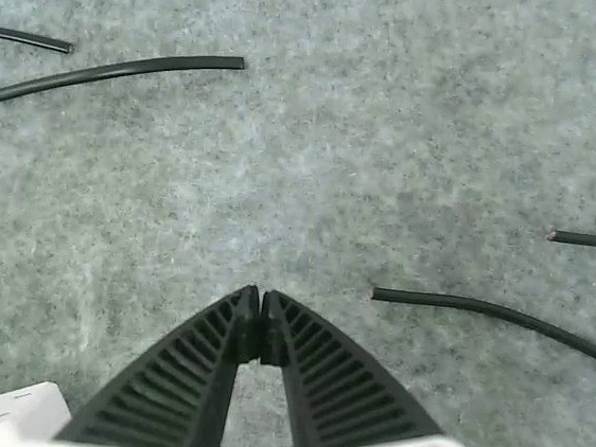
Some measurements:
The spot at pixel [266, 177] sits 8 inches from the camera.
The z-distance from the camera to the spot at pixel [312, 291] is 7 inches.
The Euclidean distance from the spot at pixel [498, 131] to the spot at pixel [296, 110] measures 3 inches.
In this image, the depth of the spot at pixel [555, 368] is roughly 7 inches.
The image puts the spot at pixel [296, 110] at a depth of 8 inches.
The spot at pixel [498, 131] sits 8 inches from the camera.
